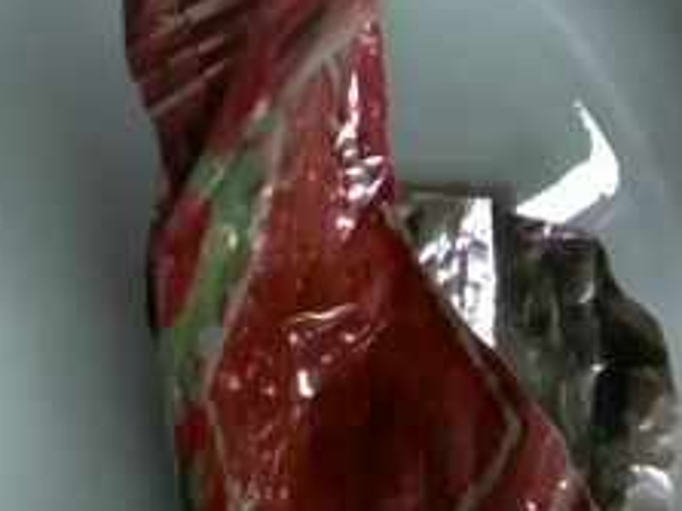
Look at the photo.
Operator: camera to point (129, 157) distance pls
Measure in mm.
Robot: 80
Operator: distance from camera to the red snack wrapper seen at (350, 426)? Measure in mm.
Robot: 96
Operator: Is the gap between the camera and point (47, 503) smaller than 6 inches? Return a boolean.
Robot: True
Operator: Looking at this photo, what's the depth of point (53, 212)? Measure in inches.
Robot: 3.1
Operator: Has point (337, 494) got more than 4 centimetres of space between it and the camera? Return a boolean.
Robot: True
